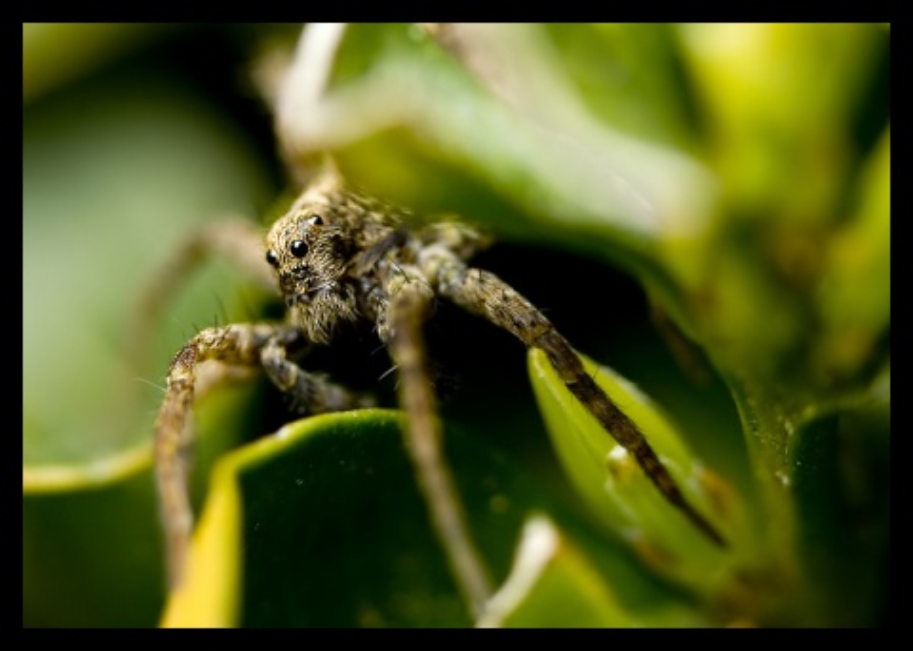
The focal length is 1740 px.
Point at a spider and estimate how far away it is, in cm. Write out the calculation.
Position in the image: (388, 299)
Opposite edges: (183, 345), (708, 522)
Span in pixels = sqrt((708 - 183)**2 + (522 - 345)**2) = 554 px
Physical span ~ 1.4 cm
Distance = focal length * physical span / span in pixels = 1740 * 1.4 / 554 = 4.4 cm
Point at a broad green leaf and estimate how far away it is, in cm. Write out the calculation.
Position in the image: (371, 535)
Opposite edges: (200, 524), (695, 615)
Span in pixels = sqrt((695 - 200)**2 + (615 - 524)**2) = 503 px
Physical span ~ 1.2 cm
Distance = focal length * physical span / span in pixels = 1740 * 1.2 / 503 = 4.2 cm
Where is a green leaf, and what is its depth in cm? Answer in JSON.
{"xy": [634, 486], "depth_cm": 3.9}
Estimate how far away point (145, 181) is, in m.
0.056
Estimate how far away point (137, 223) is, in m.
0.055
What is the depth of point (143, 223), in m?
0.055
